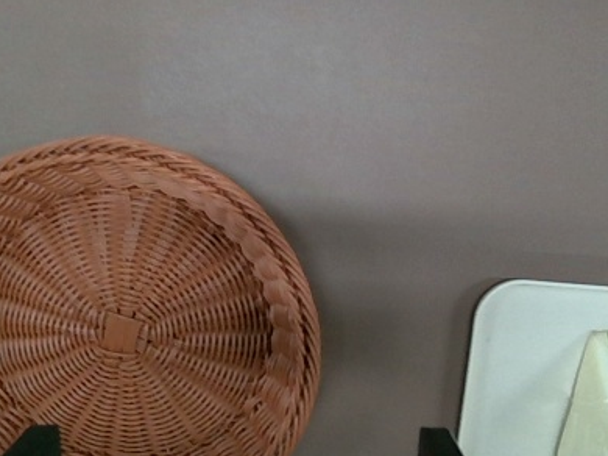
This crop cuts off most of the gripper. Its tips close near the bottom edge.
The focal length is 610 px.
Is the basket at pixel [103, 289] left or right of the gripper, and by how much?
left: 0.126 m

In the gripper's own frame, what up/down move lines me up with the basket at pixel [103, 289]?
down: 0.032 m

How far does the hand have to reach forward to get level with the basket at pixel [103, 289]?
0.291 m

